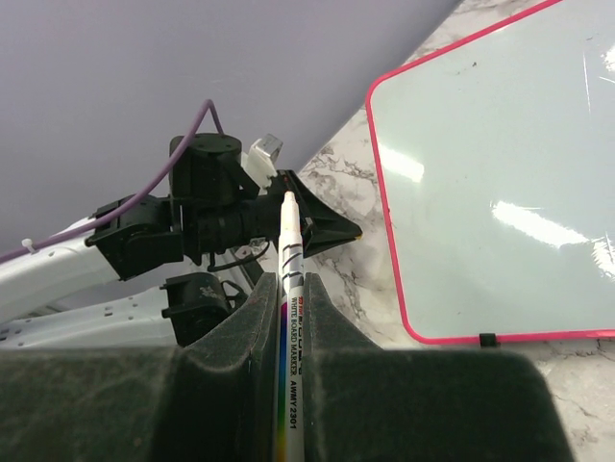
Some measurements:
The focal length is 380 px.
The range from the camera to the surface at <570, 299> is 29.6cm.
The surface at <343, 340> and the surface at <96, 140> sit about 64.2cm from each other.
Of the surface at <26, 135> and the surface at <468, 286>, the camera is closer to the surface at <468, 286>.
The surface at <343, 340> appears at a camera distance of 8.3cm.
